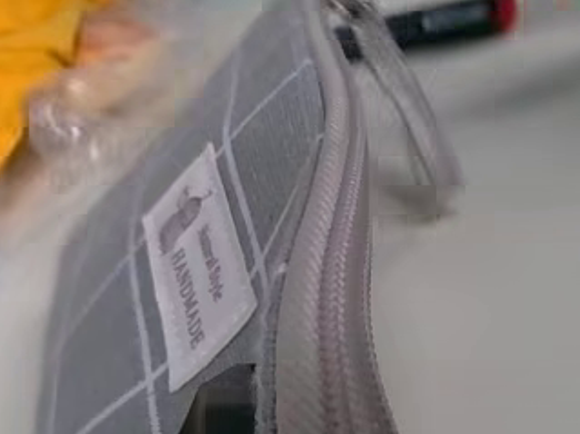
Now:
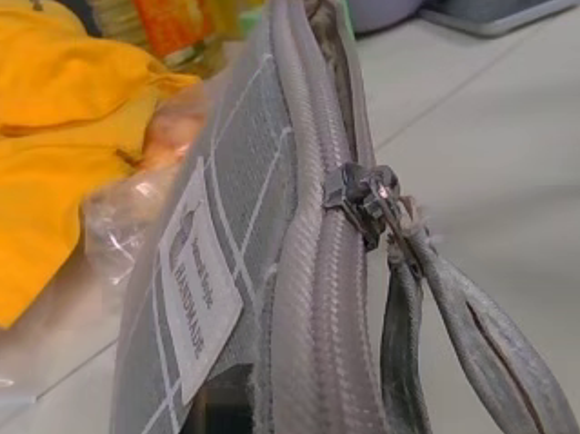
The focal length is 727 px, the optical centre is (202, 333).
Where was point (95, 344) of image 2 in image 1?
[46, 216]
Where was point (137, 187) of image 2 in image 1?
[72, 86]
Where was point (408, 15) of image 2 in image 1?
out of view
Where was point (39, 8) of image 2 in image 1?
out of view
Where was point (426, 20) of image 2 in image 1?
out of view
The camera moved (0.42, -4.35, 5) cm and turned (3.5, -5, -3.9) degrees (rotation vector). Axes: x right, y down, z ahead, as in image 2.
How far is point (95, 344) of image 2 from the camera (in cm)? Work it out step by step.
In image 1: (46, 216)
Lens distortion: small
Without the rotation = (46, 216) rotated by (-3.5, 5, 3.9) degrees = (119, 255)
Parallax in y = 255 - 344 = -89 px
Pixels from centre = 255 - 333 = -78 px
Depth = (focal length · move down - pixels from centre · move ahead) / parallax = (727 · (-4.35) - (-78) · 5) / (-89) = (-3162.45 - (-390)) / (-89) = -2772.45 / (-89) = 31.2 cm
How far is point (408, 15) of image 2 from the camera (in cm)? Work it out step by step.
In image 1: out of view, so can't triangulate
Estimated depth ≈ 57.0 cm
